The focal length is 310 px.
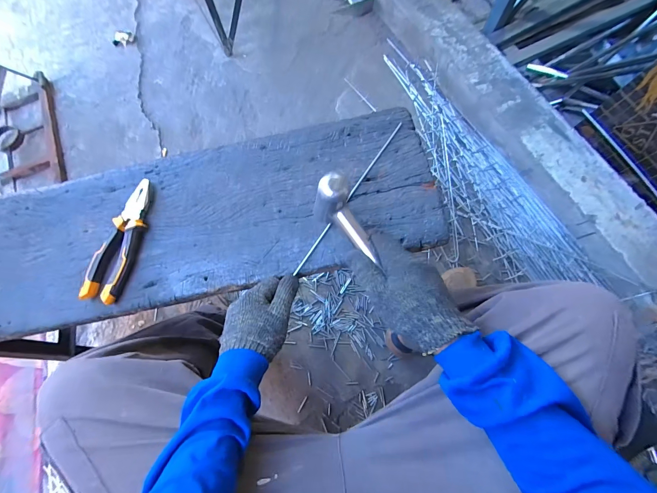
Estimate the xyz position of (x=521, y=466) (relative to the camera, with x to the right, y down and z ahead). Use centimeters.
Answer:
(17.2, 19.6, 27.5)

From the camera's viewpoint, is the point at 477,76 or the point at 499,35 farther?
the point at 499,35

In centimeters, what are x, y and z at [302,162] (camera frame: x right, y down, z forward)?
(-4.3, -13.7, 50.7)

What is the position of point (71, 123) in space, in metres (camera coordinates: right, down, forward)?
(-0.886, -0.425, 1.066)

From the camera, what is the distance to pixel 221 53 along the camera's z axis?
3.608 feet

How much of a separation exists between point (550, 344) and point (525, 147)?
69.0 centimetres

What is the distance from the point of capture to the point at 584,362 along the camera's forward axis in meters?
0.314

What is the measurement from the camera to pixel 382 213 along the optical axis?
0.469 meters

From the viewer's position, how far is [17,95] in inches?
43.20

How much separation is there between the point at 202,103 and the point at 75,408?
98.8cm

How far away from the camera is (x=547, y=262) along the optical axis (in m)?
0.815

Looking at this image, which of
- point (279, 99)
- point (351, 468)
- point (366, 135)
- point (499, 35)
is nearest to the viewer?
point (351, 468)

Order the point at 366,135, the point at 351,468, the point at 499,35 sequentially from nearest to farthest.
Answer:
the point at 351,468 → the point at 366,135 → the point at 499,35

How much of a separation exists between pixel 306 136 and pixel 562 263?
29.27 inches

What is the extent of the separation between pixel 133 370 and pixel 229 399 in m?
0.150

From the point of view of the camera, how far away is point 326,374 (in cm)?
78.8

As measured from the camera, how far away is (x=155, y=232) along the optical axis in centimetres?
49.4

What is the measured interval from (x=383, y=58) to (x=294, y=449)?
3.680ft

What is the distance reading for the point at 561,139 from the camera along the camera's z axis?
0.806 m

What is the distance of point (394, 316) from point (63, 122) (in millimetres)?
1330

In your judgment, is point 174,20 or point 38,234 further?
point 174,20

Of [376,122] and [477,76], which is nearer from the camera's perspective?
[376,122]

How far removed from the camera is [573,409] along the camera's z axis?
11.17 inches
